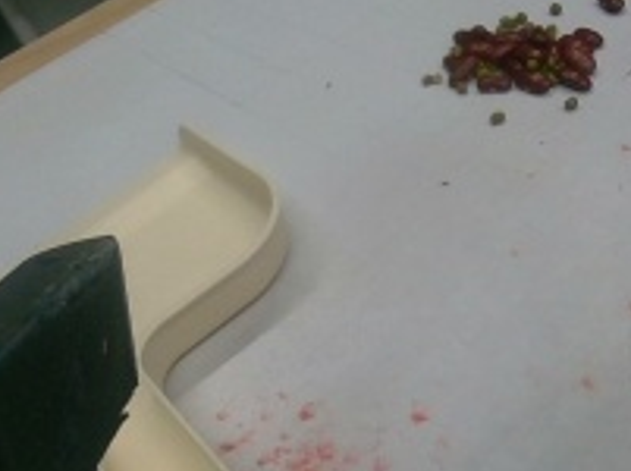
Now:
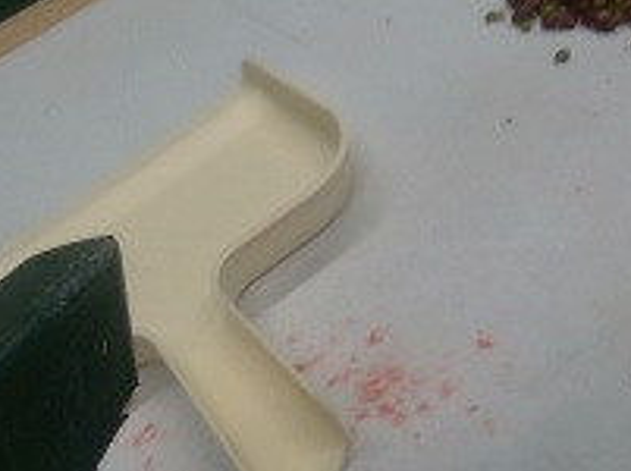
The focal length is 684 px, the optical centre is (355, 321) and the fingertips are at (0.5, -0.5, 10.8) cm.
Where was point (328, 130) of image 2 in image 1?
[261, 196]
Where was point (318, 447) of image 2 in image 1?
out of view
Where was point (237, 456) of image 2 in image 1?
out of view
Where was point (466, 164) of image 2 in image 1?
[402, 229]
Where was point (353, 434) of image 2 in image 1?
out of view
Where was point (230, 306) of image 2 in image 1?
[153, 385]
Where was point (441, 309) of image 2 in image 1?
[374, 380]
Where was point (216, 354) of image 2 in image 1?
[138, 437]
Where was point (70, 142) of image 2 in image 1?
[3, 213]
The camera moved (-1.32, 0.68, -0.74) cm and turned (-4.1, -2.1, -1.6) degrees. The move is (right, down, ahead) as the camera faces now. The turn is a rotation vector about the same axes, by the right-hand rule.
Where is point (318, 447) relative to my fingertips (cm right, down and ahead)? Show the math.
In image 1: out of view, so can't triangulate
Estimated depth ≈ 18.6 cm
Right of the camera = (x - centre x) * depth / focal length = (318 - 355) * 18.6 / 684 = -1.0 cm
Down from the camera = (y - centre y) * depth / focal length = (447 - 321) * 18.6 / 684 = 3.4 cm
From the fingertips = (right, down, depth) - fingertips = (-1.0, 3.4, 18.6) - (0.5, -0.5, 10.8) = (-1.5, 3.9, 7.8) cm
Between the fingers? no
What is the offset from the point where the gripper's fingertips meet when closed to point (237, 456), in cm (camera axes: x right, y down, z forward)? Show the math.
In image 1: out of view, so can't triangulate
Estimated depth ≈ 18.6 cm
Right of the camera = (x - centre x) * depth / focal length = (237 - 355) * 18.6 / 684 = -3.2 cm
Down from the camera = (y - centre y) * depth / focal length = (456 - 321) * 18.6 / 684 = 3.7 cm
From the fingertips = (right, down, depth) - fingertips = (-3.2, 3.7, 18.6) - (0.5, -0.5, 10.8) = (-3.7, 4.2, 7.8) cm
Between the fingers? no
